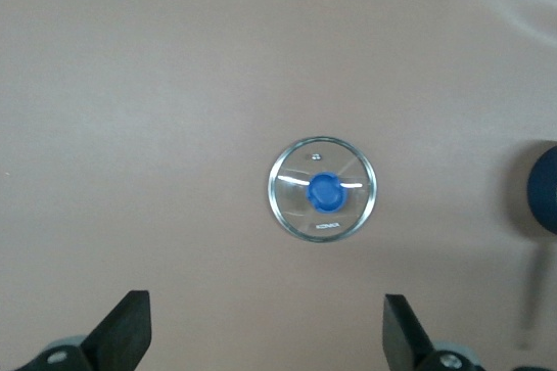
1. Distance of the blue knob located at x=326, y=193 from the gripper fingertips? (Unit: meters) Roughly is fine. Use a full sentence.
From the end effector fingertips to the blue knob located at x=326, y=193 it is 0.44 meters.
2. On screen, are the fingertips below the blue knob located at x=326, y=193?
Yes.
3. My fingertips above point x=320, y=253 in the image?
No.
